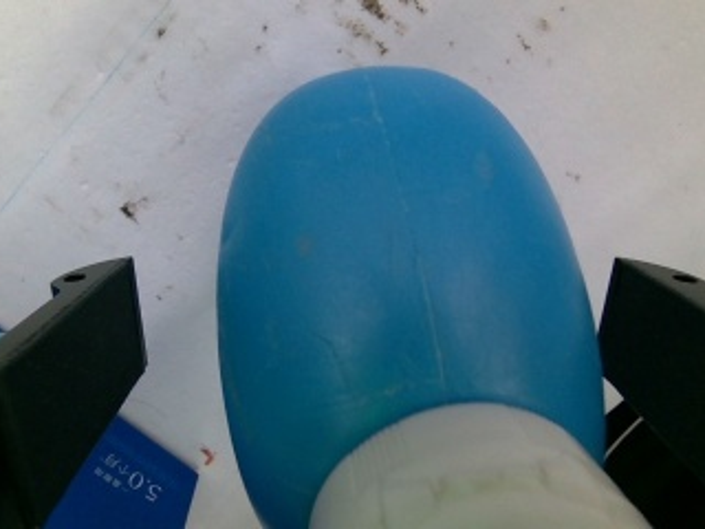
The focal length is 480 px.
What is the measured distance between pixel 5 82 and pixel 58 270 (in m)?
0.081

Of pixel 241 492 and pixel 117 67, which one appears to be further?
pixel 241 492

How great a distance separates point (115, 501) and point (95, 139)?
15.6 centimetres

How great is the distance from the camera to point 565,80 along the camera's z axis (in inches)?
8.33

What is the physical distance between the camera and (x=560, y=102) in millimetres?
214

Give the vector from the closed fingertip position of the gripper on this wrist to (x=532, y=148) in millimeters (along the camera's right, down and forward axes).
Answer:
(77, -54, 108)

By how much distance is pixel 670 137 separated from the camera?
225 mm

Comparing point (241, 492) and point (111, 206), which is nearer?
point (111, 206)

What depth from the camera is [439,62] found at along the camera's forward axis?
20.4 cm

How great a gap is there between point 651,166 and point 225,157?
0.195 m

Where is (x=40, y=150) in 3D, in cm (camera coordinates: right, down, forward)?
(-13.3, -4.8, 19.6)

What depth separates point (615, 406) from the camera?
0.923ft

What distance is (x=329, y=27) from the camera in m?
0.194

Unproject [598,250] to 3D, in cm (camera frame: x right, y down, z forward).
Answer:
(12.0, -0.7, 24.0)

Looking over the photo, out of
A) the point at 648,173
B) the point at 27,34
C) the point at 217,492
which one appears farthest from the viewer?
the point at 217,492

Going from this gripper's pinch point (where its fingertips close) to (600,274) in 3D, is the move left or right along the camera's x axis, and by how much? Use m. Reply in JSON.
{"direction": "right", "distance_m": 0.119}

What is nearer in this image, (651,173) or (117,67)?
(117,67)

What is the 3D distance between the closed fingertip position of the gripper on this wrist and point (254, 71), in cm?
12.6

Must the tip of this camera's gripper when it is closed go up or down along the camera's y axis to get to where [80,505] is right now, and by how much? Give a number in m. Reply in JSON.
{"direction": "down", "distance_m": 0.097}

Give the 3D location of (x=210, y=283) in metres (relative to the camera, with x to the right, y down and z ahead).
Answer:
(-0.068, 0.009, 0.223)

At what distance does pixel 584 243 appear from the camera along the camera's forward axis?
0.780 feet

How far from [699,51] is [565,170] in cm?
7.3

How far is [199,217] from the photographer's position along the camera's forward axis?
0.697ft

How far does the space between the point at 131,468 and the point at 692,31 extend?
0.318 meters

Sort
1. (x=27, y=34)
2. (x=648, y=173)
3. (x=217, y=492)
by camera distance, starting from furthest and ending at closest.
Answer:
(x=217, y=492), (x=648, y=173), (x=27, y=34)

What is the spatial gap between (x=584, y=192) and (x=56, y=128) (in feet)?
0.778

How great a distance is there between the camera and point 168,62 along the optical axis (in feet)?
0.627
